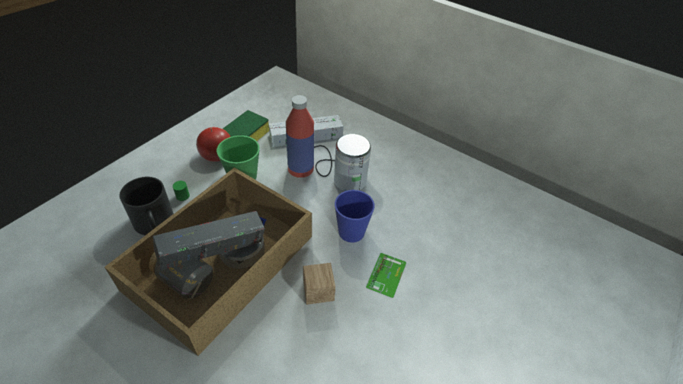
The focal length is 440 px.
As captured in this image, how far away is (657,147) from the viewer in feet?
2.966

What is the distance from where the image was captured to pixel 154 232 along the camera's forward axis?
77.0 cm

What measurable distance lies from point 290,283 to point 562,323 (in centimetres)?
49.2

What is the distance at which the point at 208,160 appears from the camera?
987 mm

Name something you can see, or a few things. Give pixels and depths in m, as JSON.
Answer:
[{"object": "box", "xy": [207, 239], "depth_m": 0.730}, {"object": "block", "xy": [319, 283], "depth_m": 0.745}, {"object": "cup", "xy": [239, 153], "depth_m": 0.973}, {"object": "can", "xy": [351, 162], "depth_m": 0.894}]

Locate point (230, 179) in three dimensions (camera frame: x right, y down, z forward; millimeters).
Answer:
(-226, -26, 887)

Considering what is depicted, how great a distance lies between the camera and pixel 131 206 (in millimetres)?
795

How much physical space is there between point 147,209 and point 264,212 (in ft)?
0.735

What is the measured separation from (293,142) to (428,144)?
1.190 ft

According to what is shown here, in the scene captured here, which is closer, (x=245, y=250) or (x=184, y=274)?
(x=184, y=274)

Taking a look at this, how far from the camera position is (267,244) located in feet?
2.796

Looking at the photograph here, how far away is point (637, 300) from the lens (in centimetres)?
81.3

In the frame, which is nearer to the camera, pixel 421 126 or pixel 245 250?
pixel 245 250

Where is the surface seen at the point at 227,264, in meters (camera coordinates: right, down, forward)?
(-0.210, 0.133, 0.804)

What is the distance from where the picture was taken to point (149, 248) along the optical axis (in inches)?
30.59

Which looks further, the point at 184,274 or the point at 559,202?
the point at 559,202

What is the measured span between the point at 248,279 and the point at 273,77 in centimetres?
71.9

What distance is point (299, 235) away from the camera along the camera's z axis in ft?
2.691
